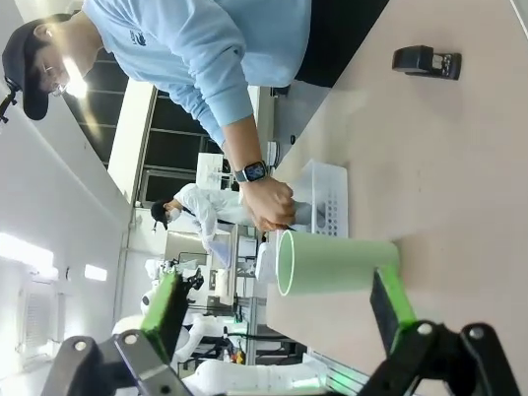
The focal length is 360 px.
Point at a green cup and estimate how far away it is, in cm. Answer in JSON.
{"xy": [314, 263], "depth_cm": 42.5}
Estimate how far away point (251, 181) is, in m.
0.693
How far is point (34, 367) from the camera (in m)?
2.220
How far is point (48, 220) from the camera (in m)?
2.847
